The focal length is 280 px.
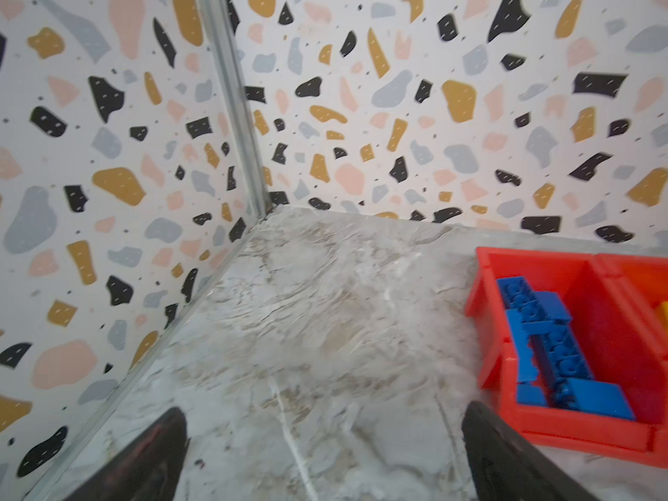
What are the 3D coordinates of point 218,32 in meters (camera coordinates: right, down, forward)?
(-0.180, -0.313, 0.443)

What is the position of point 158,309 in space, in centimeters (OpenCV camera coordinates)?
(-27.0, 8.6, 41.5)

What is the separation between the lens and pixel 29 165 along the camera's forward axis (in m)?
0.265

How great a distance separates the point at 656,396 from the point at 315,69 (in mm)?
519

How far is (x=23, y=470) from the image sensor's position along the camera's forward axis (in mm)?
272

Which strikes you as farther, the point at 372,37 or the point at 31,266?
the point at 372,37

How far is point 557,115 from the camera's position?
0.408 meters

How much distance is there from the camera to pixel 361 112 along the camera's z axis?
1.557ft

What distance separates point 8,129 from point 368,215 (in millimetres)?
496

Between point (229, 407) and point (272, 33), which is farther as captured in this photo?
point (272, 33)

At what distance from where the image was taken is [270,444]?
261 mm

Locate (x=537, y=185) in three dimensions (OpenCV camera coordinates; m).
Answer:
(0.322, -0.095, 0.464)

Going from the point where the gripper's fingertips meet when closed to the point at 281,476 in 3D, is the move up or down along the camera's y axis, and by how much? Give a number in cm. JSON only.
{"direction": "down", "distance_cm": 13.4}

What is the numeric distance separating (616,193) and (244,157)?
61.4 cm

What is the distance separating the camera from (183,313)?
45.4cm

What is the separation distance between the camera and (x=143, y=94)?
0.365 meters

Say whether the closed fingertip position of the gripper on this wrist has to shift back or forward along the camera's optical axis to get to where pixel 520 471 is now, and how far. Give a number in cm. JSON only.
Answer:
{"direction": "back", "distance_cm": 2.6}

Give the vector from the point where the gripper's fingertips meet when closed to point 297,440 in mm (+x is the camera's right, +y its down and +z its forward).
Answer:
(-32, 117, 171)

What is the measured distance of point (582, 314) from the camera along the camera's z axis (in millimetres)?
309

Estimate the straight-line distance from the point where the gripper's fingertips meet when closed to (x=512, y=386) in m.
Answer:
0.210

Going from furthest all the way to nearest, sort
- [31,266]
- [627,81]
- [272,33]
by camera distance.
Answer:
1. [272,33]
2. [627,81]
3. [31,266]

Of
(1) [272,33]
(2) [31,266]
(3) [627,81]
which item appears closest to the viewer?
(2) [31,266]

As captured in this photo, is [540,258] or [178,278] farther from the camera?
[178,278]

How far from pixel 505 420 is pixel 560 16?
0.424 metres

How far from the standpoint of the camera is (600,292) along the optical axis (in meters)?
0.287

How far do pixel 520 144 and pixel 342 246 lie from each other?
0.995 feet

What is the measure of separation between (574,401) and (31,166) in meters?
0.544
